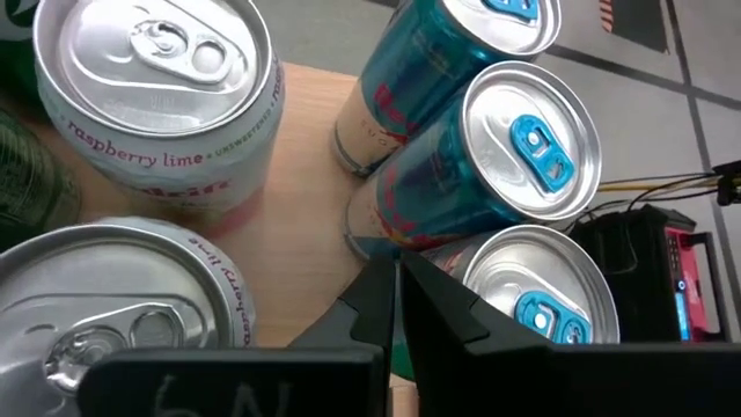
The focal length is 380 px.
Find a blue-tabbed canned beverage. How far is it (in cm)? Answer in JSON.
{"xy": [498, 169], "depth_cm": 10.7}
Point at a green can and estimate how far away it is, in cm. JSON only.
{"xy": [39, 190], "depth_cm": 14.4}
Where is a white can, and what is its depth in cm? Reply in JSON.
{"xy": [160, 70], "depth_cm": 9.4}
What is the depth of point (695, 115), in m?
2.070
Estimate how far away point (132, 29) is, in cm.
9.4
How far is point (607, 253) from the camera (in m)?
1.381
